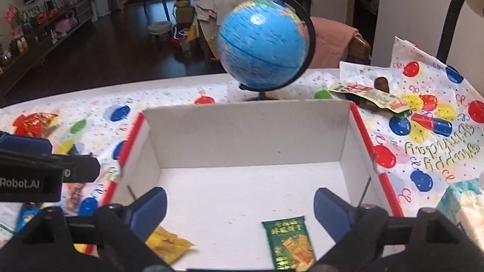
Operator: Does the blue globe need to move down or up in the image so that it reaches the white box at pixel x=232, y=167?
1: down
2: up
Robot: 1
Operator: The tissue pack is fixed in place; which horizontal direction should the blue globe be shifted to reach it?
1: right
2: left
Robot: 1
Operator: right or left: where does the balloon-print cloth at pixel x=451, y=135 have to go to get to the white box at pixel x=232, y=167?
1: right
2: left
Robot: 2
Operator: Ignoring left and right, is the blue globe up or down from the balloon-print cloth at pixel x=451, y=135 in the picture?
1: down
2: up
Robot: 2
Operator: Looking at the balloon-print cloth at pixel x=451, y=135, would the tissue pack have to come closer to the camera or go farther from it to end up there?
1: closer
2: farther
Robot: 2
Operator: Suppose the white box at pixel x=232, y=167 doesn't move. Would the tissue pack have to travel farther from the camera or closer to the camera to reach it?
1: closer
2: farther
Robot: 2
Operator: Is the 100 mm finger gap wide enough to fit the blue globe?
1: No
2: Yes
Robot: 1
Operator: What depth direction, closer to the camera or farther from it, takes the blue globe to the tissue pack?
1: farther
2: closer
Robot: 2
